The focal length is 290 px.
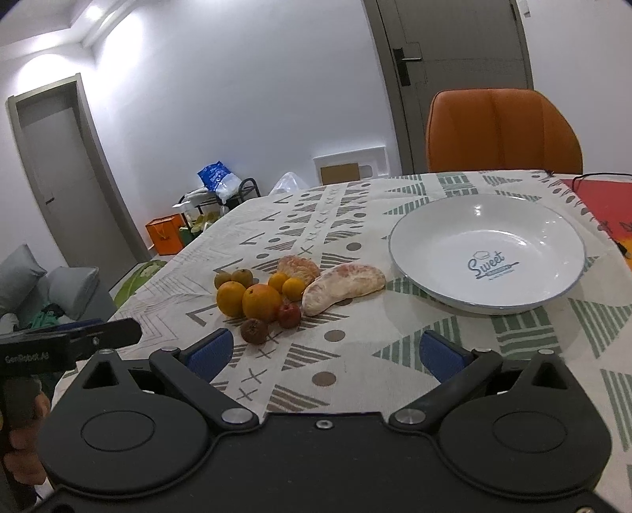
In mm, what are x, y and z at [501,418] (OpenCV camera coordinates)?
(39, 34, 49)

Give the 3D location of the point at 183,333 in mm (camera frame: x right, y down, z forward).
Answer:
(-164, 84, 307)

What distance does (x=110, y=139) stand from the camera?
203.2 centimetres

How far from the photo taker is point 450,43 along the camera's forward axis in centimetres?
118.5

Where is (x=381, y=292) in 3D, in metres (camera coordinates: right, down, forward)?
(0.056, 0.032, 0.290)

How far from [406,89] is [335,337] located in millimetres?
1622

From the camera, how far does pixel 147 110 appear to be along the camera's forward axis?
1.868 meters

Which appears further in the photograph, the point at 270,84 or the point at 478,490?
the point at 270,84

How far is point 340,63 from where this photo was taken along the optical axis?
1429mm

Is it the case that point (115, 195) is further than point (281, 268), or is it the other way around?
point (115, 195)

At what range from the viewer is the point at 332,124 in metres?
1.664

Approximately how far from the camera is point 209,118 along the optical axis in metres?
1.824

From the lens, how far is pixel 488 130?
662mm

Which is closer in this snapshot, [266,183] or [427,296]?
[427,296]

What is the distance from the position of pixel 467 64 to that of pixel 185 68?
73.36 inches

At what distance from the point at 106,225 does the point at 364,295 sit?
2851 millimetres

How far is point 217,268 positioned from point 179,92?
6.750 ft

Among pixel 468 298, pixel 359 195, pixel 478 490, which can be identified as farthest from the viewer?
pixel 359 195

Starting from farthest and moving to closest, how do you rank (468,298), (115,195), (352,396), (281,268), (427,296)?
(115,195)
(281,268)
(427,296)
(468,298)
(352,396)

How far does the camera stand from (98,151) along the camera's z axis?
1927 millimetres

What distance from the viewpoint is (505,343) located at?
196 mm

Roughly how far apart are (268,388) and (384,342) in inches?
4.06

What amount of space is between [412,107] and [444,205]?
4.689ft
